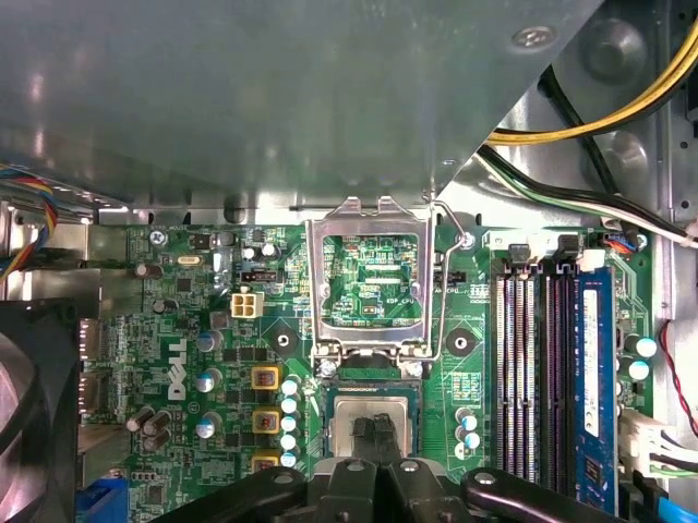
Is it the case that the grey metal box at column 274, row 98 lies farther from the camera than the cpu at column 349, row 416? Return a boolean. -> False
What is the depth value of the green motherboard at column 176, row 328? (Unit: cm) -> 18.9 centimeters.
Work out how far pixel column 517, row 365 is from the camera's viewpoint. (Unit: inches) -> 7.1 inches.
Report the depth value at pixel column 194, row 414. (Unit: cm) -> 18.7 centimeters.
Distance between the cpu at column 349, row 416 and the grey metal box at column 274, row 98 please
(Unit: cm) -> 13.6 centimeters.
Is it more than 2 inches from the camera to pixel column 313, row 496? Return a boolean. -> True
